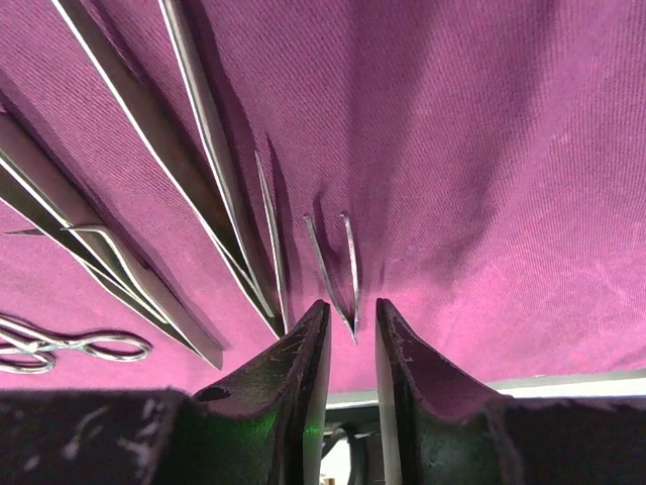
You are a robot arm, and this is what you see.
Input: In three-dimensional space, how far apart are pixel 510,53 and pixel 466,240? Give it in cm. Leave out the unit.
Output: 6.1
Input: Which one is closer to the lens, pixel 108,109 or pixel 333,390, in this image?
Output: pixel 108,109
Input: the camera and pixel 466,240 more than 8 cm apart?
Output: yes
Input: Please determine how far apart pixel 300,152 and pixel 403,304 are. Give it in cm. Leave out the unit.
Output: 8.9
Input: Need to know if pixel 510,53 is further from the camera than pixel 371,296.
Output: no
Input: Give me the direct distance from pixel 108,109 to pixel 371,296. Give it in cm. Leave out the unit.
Output: 10.0
